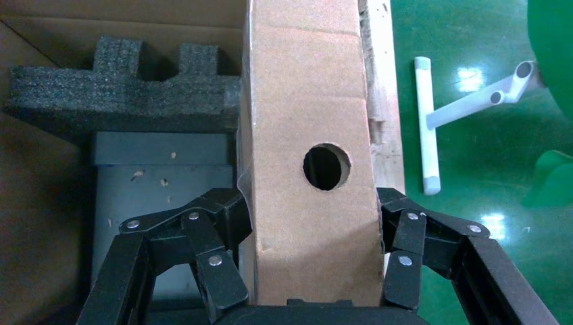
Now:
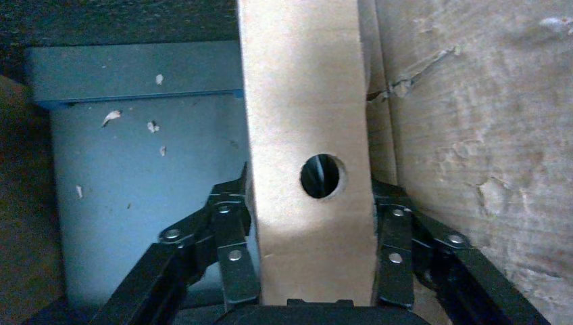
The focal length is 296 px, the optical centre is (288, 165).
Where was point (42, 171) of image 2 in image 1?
[87, 207]
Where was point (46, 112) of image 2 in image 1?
[96, 169]
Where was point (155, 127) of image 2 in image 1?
[165, 183]
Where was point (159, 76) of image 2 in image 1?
[174, 153]
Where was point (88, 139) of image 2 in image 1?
[120, 188]
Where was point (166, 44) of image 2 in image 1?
[180, 133]
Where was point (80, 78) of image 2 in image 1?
[123, 150]
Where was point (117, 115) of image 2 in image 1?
[141, 173]
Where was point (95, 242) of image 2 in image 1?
hidden
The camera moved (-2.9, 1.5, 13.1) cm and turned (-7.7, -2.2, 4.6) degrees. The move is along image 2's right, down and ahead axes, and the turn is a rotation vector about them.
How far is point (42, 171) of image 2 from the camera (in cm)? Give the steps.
Match in image 1: (87, 207)
Lens distortion: small
With the camera's turn undone = (87, 207) rotated by (7.7, 2.2, -4.6) degrees = (108, 181)
Parallax in x = 108 − 42 = 66 px
Pixels from centre = 108 − 288 = -180 px
Depth = (focal length × move right − pixels from centre × move ahead) ÷ parallax = (296 × (-2.9) − (-180) × 13.1) ÷ 66 = (-858.4 − (-2358)) ÷ 66 = 1499.6 ÷ 66 = 22.7 cm
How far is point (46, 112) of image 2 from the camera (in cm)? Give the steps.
Match in image 1: (96, 169)
Lens distortion: small
With the camera's turn undone = (96, 169) rotated by (7.7, 2.2, -4.6) degrees = (110, 144)
Parallax in x = 110 − 46 = 64 px
Pixels from centre = 110 − 288 = -178 px
Depth = (focal length × move right − pixels from centre × move ahead) ÷ parallax = (296 × (-2.9) − (-178) × 13.1) ÷ 64 = (-858.4 − (-2331.8)) ÷ 64 = 1473.4 ÷ 64 = 23.0 cm
